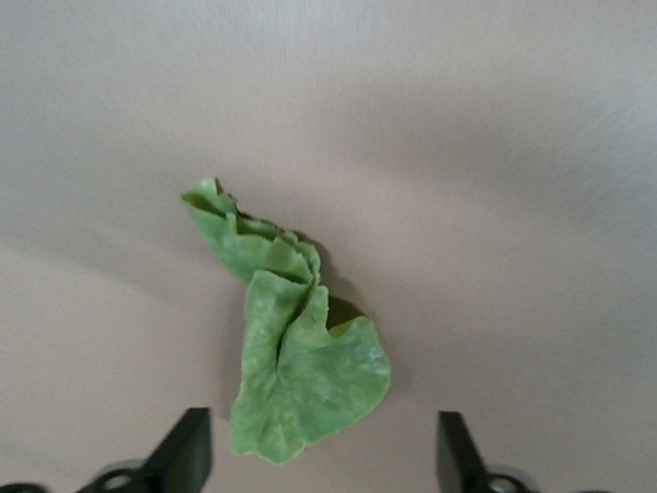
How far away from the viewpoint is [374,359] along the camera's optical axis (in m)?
0.22

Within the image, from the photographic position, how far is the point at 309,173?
0.679 feet

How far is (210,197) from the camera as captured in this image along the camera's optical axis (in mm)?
214

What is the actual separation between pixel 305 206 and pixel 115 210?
88 millimetres

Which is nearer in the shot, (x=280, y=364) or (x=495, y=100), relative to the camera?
(x=495, y=100)

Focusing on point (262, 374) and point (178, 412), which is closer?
point (262, 374)

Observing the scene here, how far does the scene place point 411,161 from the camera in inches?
7.81

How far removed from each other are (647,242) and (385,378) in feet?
0.42

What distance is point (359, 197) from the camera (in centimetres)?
20.8

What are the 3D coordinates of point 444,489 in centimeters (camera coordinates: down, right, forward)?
(7.3, 3.5, 14.2)

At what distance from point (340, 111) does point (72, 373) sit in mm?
203

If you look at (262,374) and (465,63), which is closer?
(465,63)

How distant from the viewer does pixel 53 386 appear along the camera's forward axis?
27.4cm

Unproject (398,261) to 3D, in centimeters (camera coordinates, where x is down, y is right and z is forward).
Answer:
(0.7, 3.1, 21.5)

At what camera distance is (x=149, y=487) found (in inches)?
4.62

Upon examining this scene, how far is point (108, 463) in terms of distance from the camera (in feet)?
0.96

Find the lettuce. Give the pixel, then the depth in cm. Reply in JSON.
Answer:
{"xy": [290, 344], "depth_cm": 21.9}

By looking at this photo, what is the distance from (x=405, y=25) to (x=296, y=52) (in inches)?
1.67
